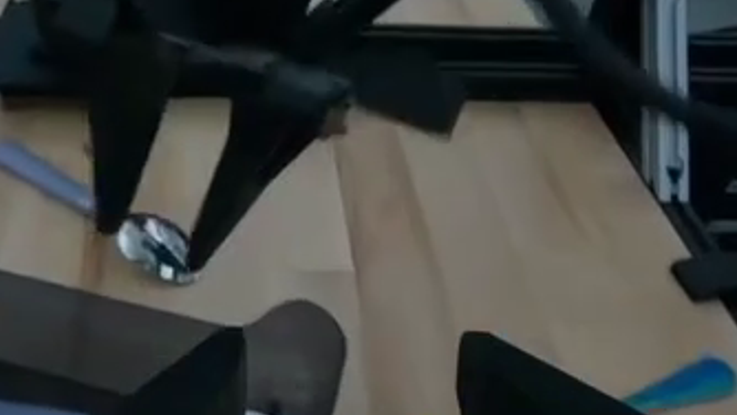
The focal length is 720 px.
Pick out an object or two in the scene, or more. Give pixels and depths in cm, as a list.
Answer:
- silver spoon (159, 246): 36.2 cm

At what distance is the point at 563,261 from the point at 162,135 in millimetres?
252

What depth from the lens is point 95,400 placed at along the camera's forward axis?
29.1 cm

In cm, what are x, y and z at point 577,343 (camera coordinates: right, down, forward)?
(10.1, 6.7, 35.8)

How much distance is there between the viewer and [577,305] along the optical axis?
1.242 feet

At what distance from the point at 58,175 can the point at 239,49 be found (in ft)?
0.683

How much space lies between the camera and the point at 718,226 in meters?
0.619

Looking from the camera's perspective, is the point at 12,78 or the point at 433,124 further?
the point at 12,78

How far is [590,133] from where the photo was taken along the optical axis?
50.7cm

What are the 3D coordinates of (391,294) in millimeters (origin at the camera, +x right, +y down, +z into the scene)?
(11, 45, 366)

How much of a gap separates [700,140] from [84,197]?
0.438m

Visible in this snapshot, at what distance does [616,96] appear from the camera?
51.4cm

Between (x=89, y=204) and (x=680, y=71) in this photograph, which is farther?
(x=680, y=71)

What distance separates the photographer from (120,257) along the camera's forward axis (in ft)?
1.184

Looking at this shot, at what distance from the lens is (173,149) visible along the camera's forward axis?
436 millimetres

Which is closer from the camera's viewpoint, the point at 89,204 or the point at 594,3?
the point at 89,204

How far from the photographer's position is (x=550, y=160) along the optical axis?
477 millimetres

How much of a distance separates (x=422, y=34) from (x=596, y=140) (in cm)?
14.7
